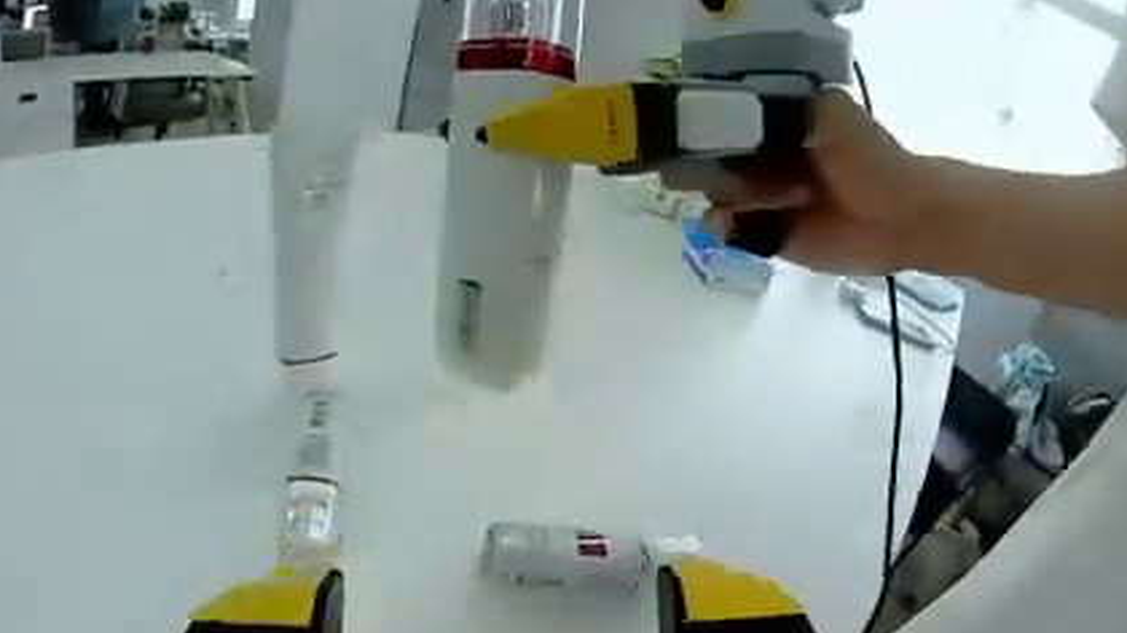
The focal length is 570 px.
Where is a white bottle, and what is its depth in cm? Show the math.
Position in the image: (505, 202)
Endpoints: (449, 161), (570, 170)
Size in the image = √((570 - 449)² + (170 - 161)²) = 121 px
Physical size ≈ 4.3 cm
Depth = focal length · physical size / size in the image = 570 · 4.3 / 121 = 20.3 cm
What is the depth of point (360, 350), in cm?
43.9
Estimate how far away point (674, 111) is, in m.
0.18
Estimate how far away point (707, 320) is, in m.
0.63
